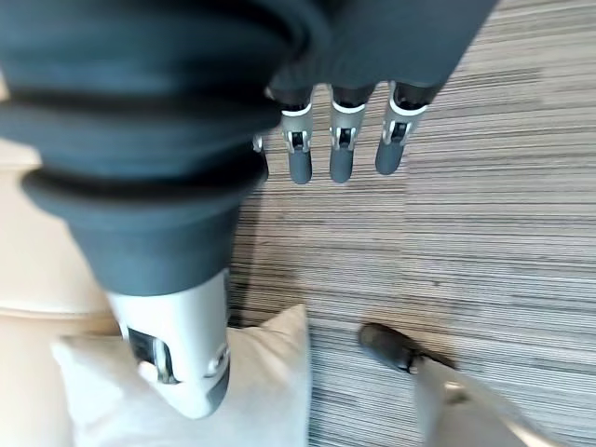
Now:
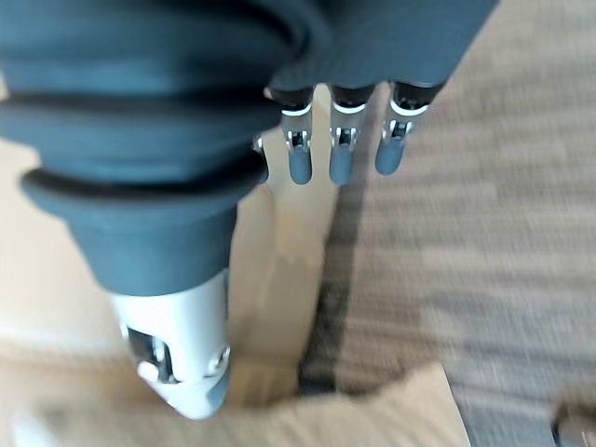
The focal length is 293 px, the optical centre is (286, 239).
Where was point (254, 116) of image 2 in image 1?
on the gripper
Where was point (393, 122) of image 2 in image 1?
on the gripper
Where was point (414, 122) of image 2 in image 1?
on the gripper
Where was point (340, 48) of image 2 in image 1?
on the gripper
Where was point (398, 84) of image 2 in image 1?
on the gripper
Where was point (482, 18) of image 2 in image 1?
on the gripper
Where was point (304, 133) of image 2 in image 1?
on the gripper
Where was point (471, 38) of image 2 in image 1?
on the gripper
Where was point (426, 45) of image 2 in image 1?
on the gripper
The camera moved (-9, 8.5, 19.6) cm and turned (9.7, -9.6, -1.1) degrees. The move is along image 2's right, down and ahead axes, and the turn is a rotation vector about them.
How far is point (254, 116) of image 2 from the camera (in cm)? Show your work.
Same point in image 1: it moves with the camera, so can't triangulate
Depth ≈ 5.6 cm
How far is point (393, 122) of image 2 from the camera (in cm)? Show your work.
Same point in image 1: it moves with the camera, so can't triangulate
Depth ≈ 14.0 cm
